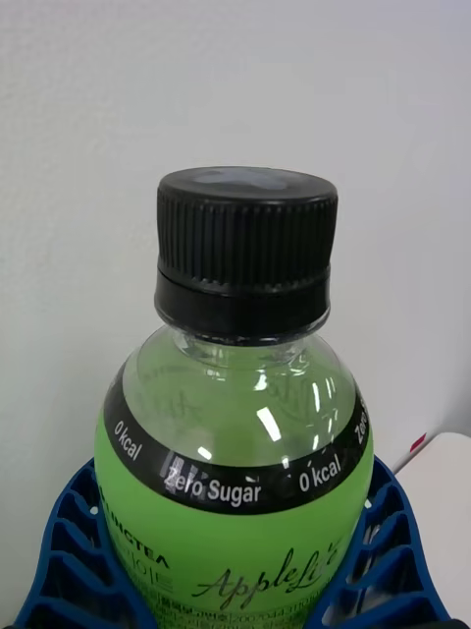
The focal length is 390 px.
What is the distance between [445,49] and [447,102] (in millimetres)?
39

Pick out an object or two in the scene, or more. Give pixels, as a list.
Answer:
- PET bottle (236, 461)

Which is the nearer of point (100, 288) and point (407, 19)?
point (100, 288)

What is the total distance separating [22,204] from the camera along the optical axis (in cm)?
15.6

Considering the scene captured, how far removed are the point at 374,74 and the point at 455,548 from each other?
523 mm

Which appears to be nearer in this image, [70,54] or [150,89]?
[70,54]

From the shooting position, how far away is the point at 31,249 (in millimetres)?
164

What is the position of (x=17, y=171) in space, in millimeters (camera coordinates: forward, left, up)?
(152, 86, 58)

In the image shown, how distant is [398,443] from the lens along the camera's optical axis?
515mm

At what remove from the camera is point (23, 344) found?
176 mm

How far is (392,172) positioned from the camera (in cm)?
30.0

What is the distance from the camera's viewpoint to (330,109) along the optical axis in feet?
0.79

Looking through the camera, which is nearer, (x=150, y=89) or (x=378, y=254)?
(x=150, y=89)

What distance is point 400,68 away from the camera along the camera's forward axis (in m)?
0.27

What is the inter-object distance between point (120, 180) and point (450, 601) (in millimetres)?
529

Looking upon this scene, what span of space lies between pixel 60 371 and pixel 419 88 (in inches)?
12.43

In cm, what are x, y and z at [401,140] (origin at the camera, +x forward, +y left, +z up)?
(29.4, -12.9, 13.5)

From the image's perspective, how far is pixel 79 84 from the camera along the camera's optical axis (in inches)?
6.09
